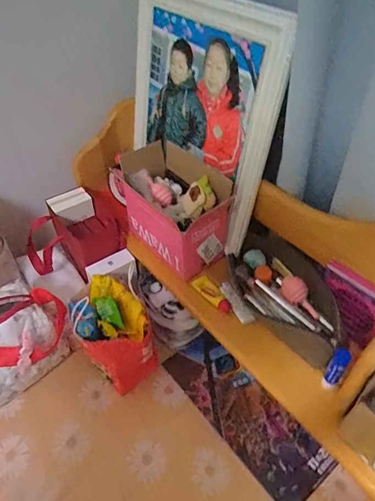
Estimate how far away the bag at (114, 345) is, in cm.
61.8
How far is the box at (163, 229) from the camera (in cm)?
63.5
